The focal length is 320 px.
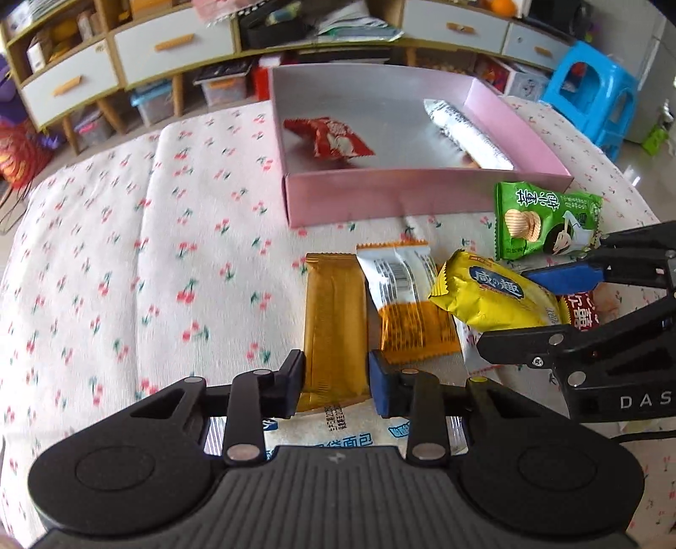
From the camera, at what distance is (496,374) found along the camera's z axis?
0.535ft

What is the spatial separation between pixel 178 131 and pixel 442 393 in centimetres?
34.2

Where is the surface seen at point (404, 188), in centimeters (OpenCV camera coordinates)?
(4.6, -6.6, 19.8)

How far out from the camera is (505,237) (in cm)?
20.1

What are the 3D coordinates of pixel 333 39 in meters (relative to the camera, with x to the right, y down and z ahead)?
(-0.005, -0.784, 0.771)

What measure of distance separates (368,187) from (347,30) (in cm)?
94.8

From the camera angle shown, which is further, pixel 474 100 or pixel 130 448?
pixel 474 100

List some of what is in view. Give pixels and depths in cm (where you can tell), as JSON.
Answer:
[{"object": "long white tubular packet", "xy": [467, 129], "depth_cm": 25.2}, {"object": "white-and-orange sachet", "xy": [406, 296], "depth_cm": 17.3}, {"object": "pale bread wrapper", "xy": [338, 431], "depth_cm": 14.9}, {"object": "silvery floor", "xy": [644, 179]}, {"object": "flat golden foil bar", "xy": [334, 321], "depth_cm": 16.3}, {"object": "red crinkled wrapper", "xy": [328, 137], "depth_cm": 22.2}]

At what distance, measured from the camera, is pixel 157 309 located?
180 millimetres

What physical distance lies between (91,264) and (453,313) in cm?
25.8

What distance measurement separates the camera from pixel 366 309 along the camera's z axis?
17.4 cm

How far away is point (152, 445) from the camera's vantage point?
0.177 ft

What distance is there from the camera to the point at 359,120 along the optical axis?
291 millimetres

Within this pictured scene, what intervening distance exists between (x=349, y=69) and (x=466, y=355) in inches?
12.14

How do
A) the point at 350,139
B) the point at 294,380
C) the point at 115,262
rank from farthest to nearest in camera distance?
the point at 350,139
the point at 115,262
the point at 294,380

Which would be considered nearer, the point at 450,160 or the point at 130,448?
the point at 130,448

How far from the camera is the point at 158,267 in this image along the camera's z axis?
0.640 ft

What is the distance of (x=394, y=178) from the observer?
7.41 inches
